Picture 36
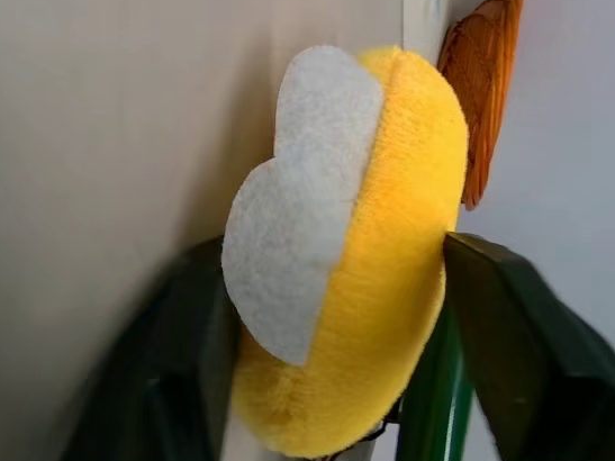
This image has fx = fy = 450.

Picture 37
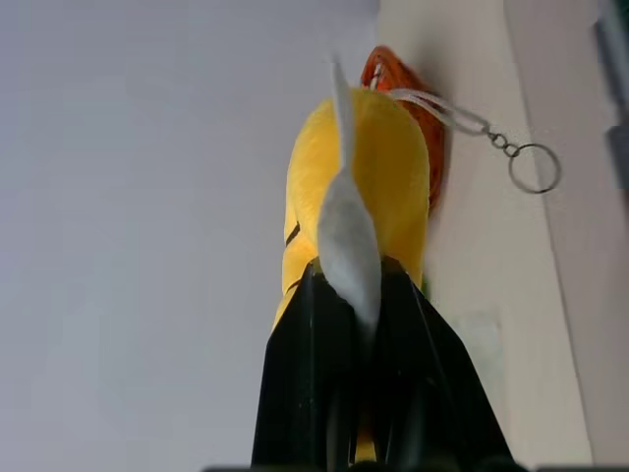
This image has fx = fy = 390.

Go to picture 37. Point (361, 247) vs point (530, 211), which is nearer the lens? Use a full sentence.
Between point (361, 247) and point (530, 211), the one closer to the camera is point (361, 247).
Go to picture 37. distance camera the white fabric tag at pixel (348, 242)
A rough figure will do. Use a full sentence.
Along the camera's viewing axis, the white fabric tag at pixel (348, 242) is 7 cm out.
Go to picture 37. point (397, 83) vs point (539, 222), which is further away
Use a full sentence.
In terms of distance to the camera, between point (397, 83) and point (539, 222) the larger belongs to point (397, 83).
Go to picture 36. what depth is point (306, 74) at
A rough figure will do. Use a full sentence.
From the look of it, point (306, 74) is 8 cm from the camera.
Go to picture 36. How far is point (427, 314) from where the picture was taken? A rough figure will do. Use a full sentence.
From the look of it, point (427, 314) is 10 cm from the camera.
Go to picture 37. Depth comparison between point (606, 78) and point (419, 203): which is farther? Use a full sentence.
Of the two, point (606, 78) and point (419, 203), the farther is point (606, 78).
